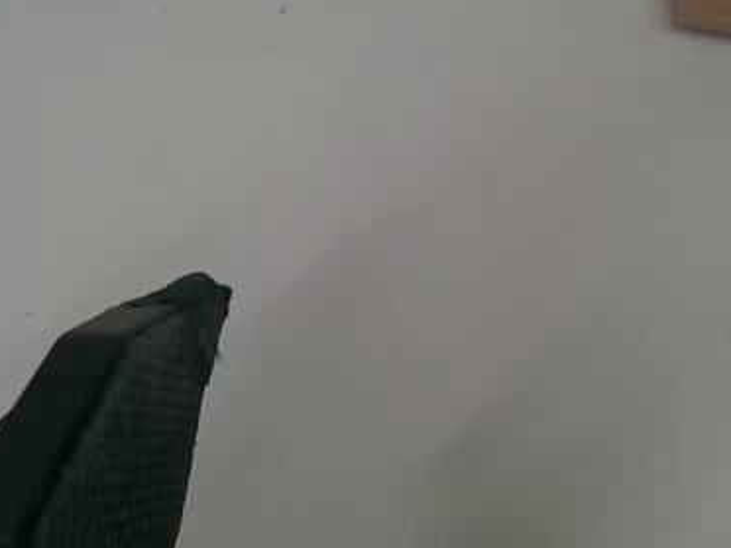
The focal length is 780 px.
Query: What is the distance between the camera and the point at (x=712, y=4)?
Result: 22.7 cm or so.
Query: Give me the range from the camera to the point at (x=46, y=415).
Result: Close to 6.9 cm.
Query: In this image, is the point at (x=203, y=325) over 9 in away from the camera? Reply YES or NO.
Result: NO
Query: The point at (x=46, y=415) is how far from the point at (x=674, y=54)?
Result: About 22.5 cm.
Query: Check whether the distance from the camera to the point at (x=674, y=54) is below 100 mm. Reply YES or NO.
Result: NO
